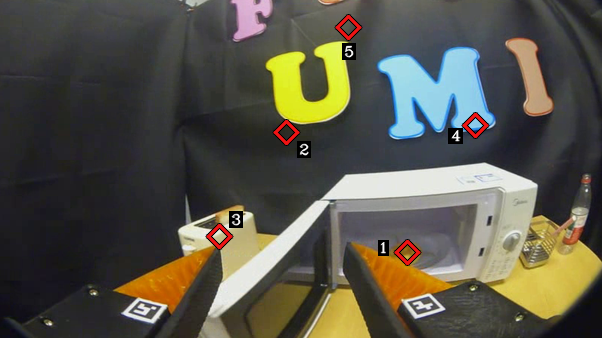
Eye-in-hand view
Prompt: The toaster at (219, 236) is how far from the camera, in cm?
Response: about 50.8 centimeters

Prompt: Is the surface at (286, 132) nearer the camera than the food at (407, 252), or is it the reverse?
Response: the food at (407, 252)

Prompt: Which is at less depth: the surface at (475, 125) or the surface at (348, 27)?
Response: the surface at (475, 125)

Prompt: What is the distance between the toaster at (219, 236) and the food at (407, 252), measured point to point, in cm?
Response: about 40.4 centimeters

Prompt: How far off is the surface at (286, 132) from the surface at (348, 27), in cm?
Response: about 49.1 centimeters

